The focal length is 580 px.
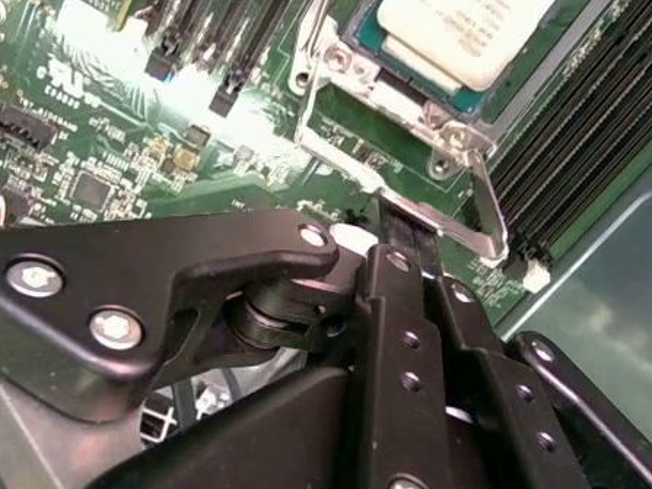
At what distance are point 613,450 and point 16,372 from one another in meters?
0.095

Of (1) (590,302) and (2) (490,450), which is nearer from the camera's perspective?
(2) (490,450)

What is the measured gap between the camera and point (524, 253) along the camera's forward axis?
0.204 metres

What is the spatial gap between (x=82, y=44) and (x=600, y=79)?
165 millimetres

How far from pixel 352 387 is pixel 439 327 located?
3.8 cm

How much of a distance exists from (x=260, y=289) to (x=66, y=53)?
0.408ft

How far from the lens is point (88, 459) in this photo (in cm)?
6.6

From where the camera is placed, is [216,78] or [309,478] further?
[216,78]

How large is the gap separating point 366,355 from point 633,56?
15.3 centimetres

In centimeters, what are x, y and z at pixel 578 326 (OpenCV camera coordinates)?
(8.9, 2.9, 19.9)

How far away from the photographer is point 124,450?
0.225ft

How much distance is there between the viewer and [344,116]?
195 mm

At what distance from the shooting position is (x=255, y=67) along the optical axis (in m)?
0.186

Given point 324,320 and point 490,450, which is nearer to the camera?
point 490,450

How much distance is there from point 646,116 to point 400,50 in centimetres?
8.7

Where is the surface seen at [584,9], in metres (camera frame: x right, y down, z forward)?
(0.079, -0.072, 0.175)

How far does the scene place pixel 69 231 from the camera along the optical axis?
0.269 feet

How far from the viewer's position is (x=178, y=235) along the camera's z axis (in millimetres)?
94

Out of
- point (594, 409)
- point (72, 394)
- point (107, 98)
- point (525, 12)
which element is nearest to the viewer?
point (72, 394)

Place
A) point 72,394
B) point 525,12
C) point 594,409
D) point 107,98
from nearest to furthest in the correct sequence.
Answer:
point 72,394 → point 594,409 → point 525,12 → point 107,98

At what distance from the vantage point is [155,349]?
2.79 inches

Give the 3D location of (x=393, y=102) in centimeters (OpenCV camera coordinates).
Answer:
(2.2, -4.5, 18.6)

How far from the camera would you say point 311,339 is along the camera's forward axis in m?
0.114
